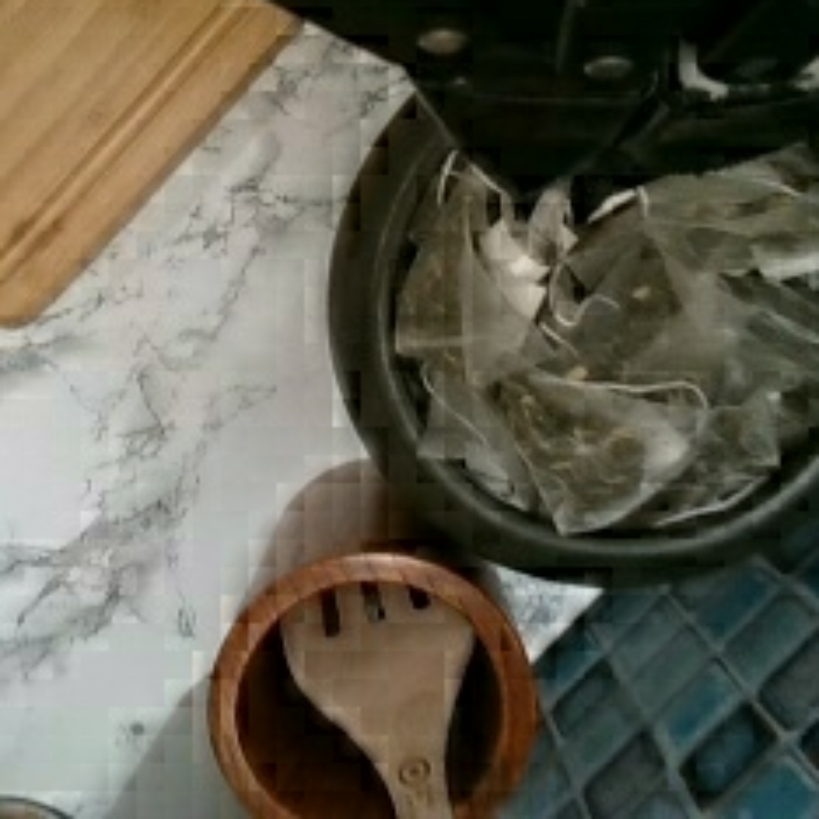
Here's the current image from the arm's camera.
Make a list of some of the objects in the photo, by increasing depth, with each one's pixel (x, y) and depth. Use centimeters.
- brown wooden bowl: [278, 754], 32.0 cm
- slotted wooden spatula: [386, 663], 34.3 cm

